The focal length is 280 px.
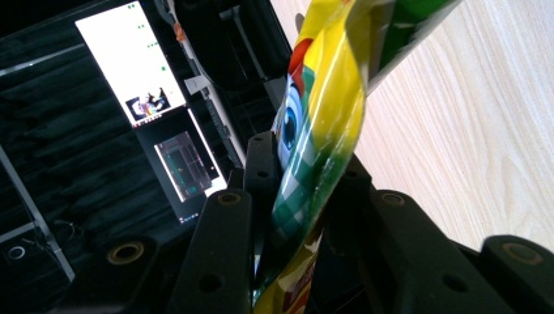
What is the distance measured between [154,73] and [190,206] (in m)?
0.84

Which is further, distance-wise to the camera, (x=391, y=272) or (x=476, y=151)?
(x=476, y=151)

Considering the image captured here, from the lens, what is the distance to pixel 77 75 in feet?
6.78

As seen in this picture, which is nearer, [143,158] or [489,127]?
[489,127]

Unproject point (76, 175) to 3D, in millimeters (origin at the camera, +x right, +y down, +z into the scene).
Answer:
(-1501, 145, 2115)

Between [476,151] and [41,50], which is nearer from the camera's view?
[476,151]

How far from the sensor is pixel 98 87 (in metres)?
2.08

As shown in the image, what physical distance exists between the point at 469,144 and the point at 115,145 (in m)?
2.32

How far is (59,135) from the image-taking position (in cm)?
208.5

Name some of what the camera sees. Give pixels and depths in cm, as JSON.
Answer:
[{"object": "snack bag", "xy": [327, 98], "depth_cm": 6.2}]

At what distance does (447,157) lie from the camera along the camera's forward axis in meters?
0.33

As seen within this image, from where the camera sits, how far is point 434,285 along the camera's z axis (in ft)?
0.16

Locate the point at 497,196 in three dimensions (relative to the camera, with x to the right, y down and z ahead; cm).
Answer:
(22.8, 4.1, 28.9)

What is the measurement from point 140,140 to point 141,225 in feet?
2.69

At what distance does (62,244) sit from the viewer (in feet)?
6.94

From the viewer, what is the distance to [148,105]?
5.571 feet

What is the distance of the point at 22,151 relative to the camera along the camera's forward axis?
2059mm

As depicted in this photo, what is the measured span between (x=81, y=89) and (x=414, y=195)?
7.865ft
